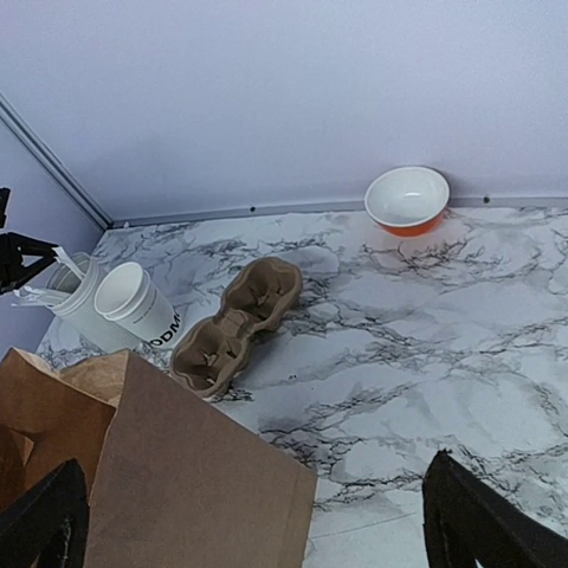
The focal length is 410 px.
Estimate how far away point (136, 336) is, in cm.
64.2
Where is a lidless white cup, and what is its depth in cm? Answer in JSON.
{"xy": [128, 298], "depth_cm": 54.9}
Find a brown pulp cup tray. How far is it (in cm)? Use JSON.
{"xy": [212, 354], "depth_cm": 55.5}
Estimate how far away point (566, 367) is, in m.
0.34
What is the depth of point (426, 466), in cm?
35.8
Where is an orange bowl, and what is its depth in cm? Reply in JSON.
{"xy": [407, 200], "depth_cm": 54.5}
